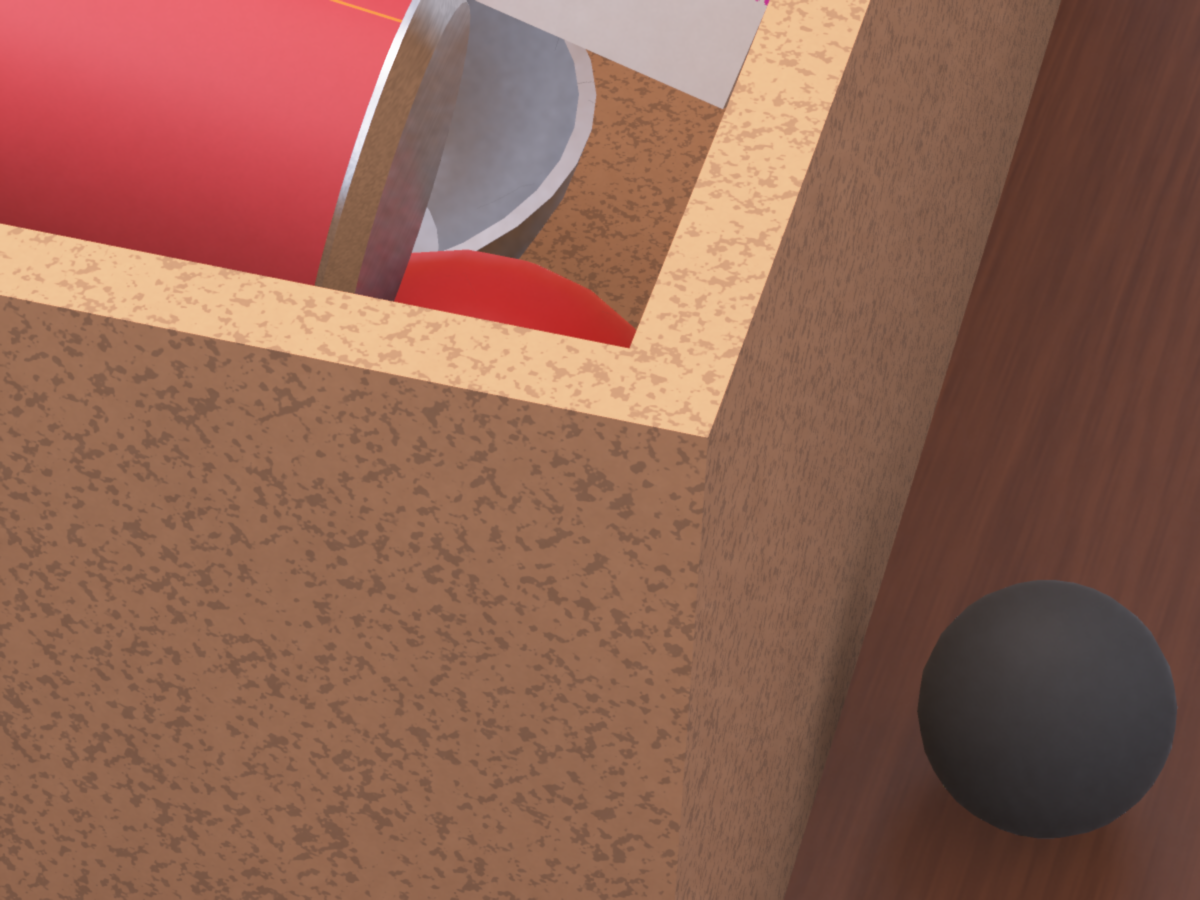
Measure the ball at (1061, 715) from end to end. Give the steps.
Real size ≈ 3.9 cm
Opposite edges: (932, 651), (1162, 766)
Apparent size = √((1162 - 932)² + (766 - 651)²) = 257 px
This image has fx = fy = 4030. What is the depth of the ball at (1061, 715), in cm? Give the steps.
Depth = focal length × real size / apparent size = 4030 × 3.9 / 257 = 61.2 cm
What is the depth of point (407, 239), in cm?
58.9
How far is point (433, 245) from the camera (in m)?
0.722
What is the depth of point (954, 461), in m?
0.695
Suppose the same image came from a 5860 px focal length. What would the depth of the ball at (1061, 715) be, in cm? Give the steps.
Depth = focal length × real size / apparent size = 5860 × 3.9 / 257 = 88.9 cm
